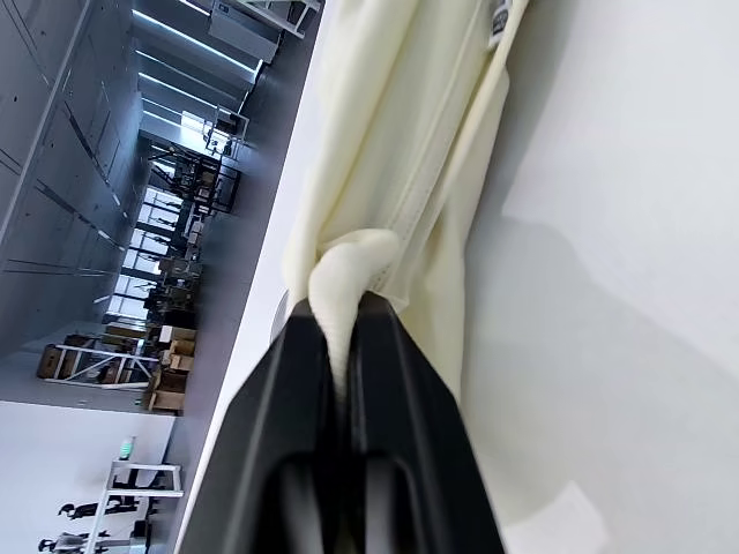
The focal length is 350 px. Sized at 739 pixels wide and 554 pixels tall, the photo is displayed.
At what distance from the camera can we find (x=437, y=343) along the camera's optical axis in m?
0.111

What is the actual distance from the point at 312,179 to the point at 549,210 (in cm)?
6.9

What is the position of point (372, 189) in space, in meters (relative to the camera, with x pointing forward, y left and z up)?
(0.106, -0.001, 0.031)

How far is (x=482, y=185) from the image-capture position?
0.358 feet

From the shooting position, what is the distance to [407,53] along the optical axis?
4.15 inches

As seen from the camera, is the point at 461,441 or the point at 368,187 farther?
the point at 368,187

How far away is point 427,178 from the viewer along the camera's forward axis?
107 millimetres

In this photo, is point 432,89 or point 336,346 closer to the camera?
point 336,346

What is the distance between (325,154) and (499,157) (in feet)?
0.173

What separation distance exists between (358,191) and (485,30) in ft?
0.228

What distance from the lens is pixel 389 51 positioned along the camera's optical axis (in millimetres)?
102

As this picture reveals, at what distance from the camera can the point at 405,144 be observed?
0.105 m

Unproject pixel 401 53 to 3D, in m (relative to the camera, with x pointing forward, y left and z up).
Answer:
(0.104, -0.010, 0.071)

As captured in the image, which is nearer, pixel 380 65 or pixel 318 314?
pixel 318 314

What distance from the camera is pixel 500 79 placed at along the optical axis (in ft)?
0.355

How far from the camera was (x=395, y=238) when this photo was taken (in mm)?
102

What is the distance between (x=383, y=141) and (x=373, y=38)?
0.029 metres

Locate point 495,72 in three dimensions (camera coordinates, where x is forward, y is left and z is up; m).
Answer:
(0.106, -0.039, 0.067)

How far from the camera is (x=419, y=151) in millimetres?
106

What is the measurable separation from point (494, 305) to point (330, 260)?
5.3cm

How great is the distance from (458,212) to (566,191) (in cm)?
3.0
